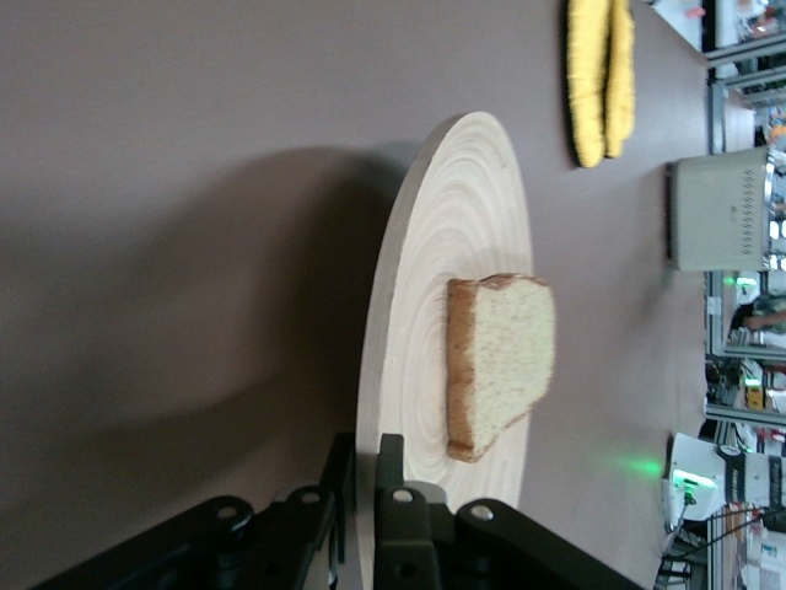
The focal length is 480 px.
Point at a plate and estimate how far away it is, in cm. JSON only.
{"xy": [442, 295], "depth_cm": 24.9}
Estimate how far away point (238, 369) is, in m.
0.218
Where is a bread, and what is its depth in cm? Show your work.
Position in the image: (504, 361)
Endpoints: (500, 274), (500, 434)
Apparent size = 434 - 274 = 160 px
True size ≈ 9.7 cm
Distance from the camera = focal length · true size / apparent size = 480 · 9.7 / 160 = 29.1 cm
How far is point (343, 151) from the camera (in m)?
0.269
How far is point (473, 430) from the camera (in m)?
0.259
